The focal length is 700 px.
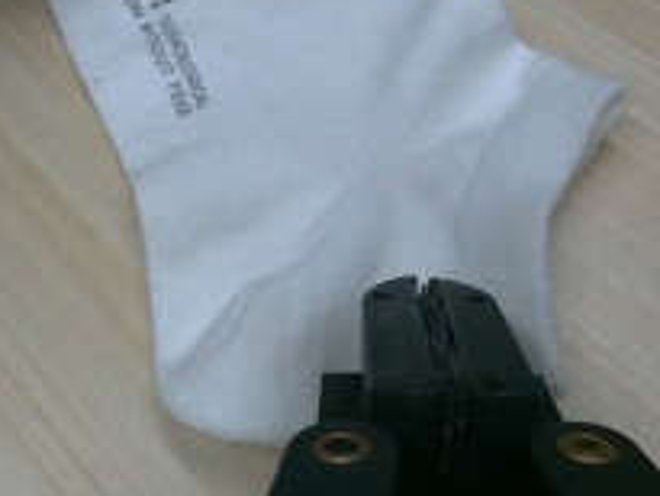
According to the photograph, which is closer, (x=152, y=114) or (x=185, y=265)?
(x=185, y=265)

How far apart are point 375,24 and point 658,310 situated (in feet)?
0.25

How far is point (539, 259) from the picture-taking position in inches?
4.08

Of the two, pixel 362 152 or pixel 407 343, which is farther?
pixel 362 152

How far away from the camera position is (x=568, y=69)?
0.13 metres

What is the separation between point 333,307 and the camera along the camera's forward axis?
0.324ft

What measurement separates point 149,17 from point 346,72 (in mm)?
51

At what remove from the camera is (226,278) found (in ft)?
0.34

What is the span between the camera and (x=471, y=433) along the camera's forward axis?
2.78 inches

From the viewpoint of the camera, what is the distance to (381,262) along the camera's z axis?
10.2 cm

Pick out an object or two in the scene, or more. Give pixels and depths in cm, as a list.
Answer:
- sock [326, 149]: 12.0 cm

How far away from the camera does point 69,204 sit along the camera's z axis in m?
0.14

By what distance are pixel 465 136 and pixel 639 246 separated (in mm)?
36

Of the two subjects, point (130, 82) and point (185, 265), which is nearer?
point (185, 265)

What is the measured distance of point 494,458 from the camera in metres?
0.07

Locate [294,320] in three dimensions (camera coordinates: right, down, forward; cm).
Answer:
(-0.5, 1.0, 9.8)

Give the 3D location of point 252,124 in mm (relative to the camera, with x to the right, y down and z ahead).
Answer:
(-14, -22, 129)

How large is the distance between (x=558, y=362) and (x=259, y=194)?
5.4cm
